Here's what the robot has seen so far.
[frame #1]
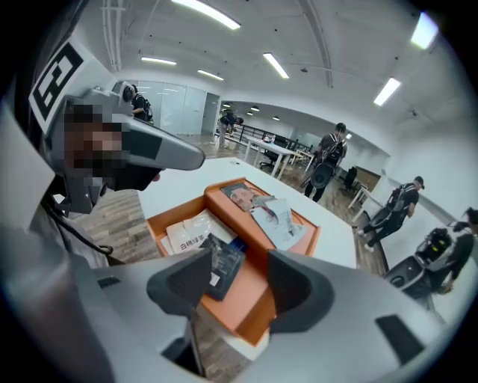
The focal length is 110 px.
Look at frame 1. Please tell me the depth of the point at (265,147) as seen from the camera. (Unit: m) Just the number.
2.11
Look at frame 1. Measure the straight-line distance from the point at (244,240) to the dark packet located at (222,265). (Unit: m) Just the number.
0.06
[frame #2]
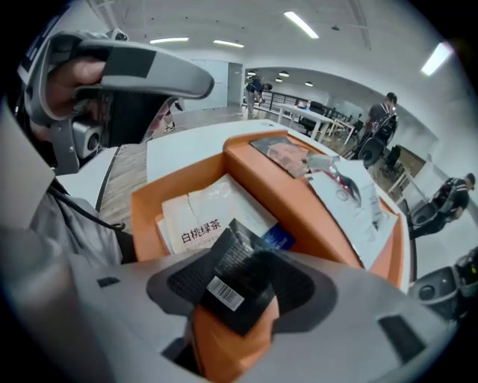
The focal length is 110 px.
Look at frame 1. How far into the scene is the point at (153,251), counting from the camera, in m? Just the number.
0.76
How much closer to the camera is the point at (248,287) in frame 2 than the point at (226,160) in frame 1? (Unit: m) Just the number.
0.58
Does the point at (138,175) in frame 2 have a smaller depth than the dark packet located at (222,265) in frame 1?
Nope
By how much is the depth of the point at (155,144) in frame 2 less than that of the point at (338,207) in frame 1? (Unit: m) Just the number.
2.03
